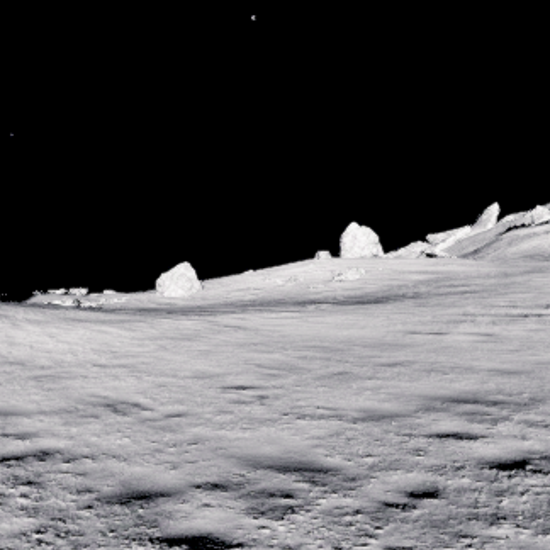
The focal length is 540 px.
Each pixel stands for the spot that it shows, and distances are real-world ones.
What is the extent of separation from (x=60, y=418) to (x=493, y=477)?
20.0 ft

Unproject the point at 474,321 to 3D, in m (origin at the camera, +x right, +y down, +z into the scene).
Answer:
(6.33, 1.65, 18.73)

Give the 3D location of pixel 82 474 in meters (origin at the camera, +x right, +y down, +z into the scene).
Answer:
(-2.18, 2.28, 5.74)

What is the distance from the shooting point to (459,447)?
22.3ft

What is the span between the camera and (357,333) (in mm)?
16906

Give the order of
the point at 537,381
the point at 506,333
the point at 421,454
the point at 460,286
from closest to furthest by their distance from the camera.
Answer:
the point at 421,454 < the point at 537,381 < the point at 506,333 < the point at 460,286

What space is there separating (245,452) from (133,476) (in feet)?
4.81

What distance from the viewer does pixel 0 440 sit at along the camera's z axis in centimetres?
693

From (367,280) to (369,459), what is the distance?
3003cm

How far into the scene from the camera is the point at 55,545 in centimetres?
412

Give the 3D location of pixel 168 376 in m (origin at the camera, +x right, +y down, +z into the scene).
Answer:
(-2.24, 2.16, 11.01)

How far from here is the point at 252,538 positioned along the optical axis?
4.39m

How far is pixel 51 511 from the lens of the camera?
4747 mm

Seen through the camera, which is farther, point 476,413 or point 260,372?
point 260,372

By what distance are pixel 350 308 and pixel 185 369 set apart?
533 inches

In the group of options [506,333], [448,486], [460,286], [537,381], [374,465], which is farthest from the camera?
[460,286]

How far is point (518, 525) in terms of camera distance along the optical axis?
4761 millimetres

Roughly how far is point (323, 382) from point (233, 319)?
10398 mm

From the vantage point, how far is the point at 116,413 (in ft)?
27.6

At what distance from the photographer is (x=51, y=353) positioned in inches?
508

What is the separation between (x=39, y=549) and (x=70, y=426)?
12.4ft

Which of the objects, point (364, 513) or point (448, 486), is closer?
point (364, 513)

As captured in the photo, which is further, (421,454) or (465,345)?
(465,345)
